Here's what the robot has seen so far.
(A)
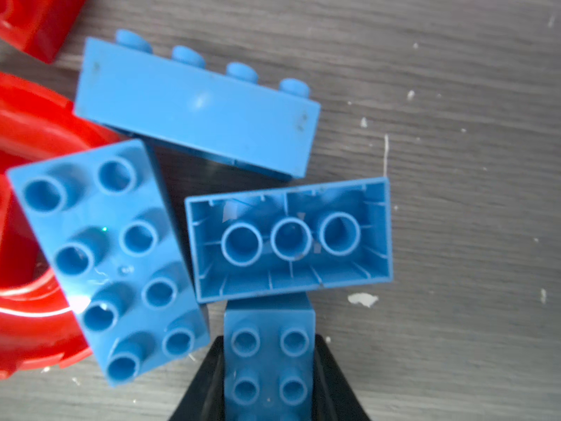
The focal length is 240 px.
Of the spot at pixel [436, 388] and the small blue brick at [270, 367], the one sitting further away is the spot at pixel [436, 388].
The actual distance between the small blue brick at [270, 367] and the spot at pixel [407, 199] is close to 0.08 m.
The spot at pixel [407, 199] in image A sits 0.10 m from the camera.
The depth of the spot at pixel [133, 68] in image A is 0.06 m.
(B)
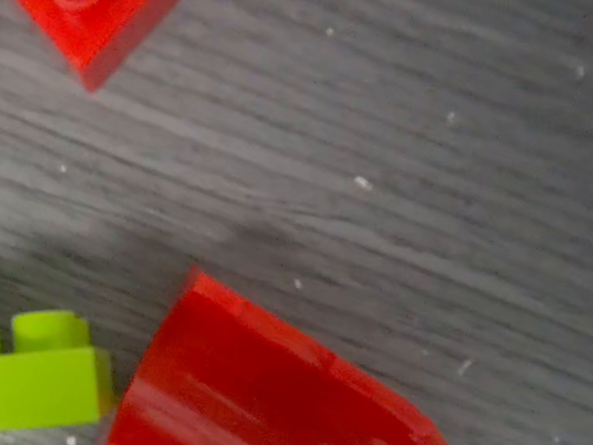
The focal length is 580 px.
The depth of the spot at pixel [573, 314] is 0.12 m.
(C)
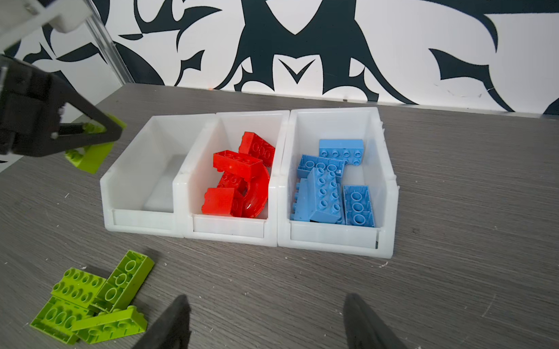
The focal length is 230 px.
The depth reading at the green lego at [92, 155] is 0.24 m.
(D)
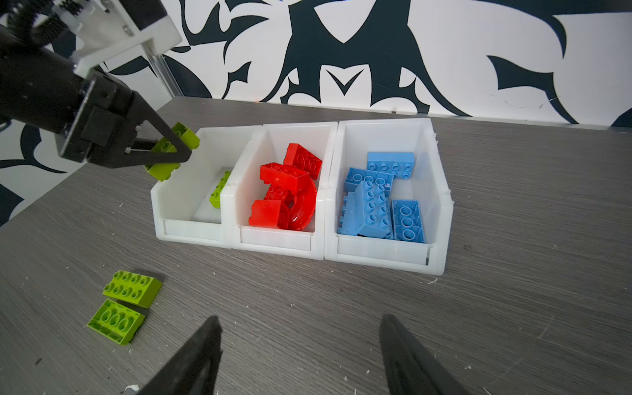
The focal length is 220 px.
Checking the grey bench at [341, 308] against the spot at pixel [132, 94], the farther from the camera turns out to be the grey bench at [341, 308].
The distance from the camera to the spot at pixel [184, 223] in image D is 0.30 m.
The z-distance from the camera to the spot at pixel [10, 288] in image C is 0.30 m.
